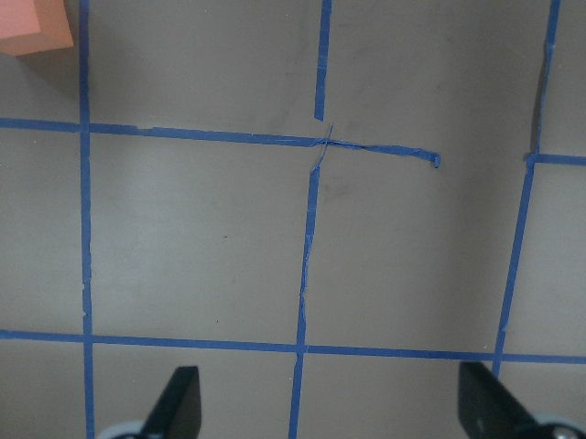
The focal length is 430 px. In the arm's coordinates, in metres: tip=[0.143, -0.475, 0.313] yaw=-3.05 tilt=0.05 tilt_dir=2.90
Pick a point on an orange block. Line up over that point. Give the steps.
Orange block: pixel (33, 25)
Spot straight below the gripper: (296, 239)
Error right in the image ≈ -0.229 m
Error up in the image ≈ 0.209 m
Image right, in the arm's axes = (cos(yaw), sin(yaw)) = (cos(-3.05), sin(-3.05)) = (-0.996, -0.091)
Image up, in the arm's axes = (-sin(yaw), cos(yaw)) = (0.091, -0.996)
Move = error right × image right + error up × image up = -0.229 × (-0.996, -0.091) + 0.209 × (0.091, -0.996) = (0.247, -0.187) m
Goal = tip + move = (0.143, -0.475) + (0.247, -0.187) = (0.390, -0.662) m
Length of the move = √(0.247² + (-0.187)²) = 0.310 m
Already lined up (within 0.02 m)? 0.310 ≥ 0.02, so no
